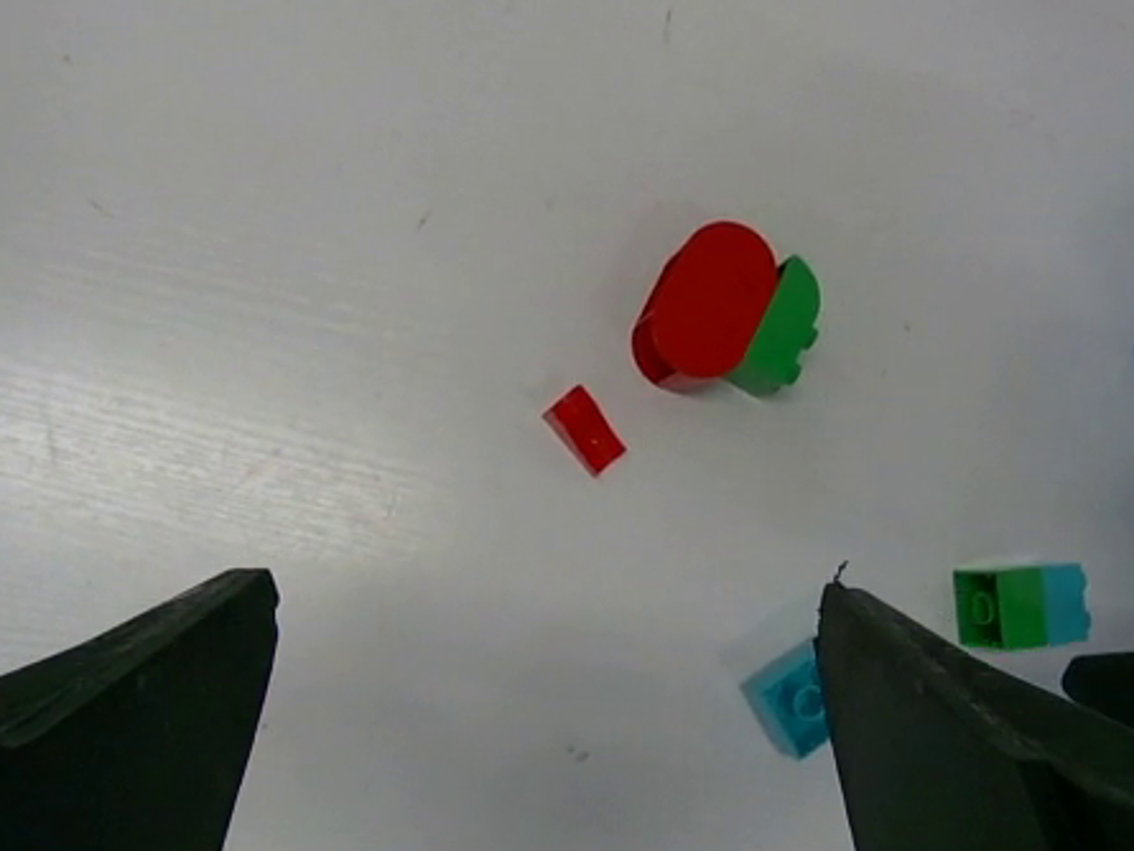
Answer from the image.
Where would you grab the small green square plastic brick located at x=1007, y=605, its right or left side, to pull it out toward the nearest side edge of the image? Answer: Right
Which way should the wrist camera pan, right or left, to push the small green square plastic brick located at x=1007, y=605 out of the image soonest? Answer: Left
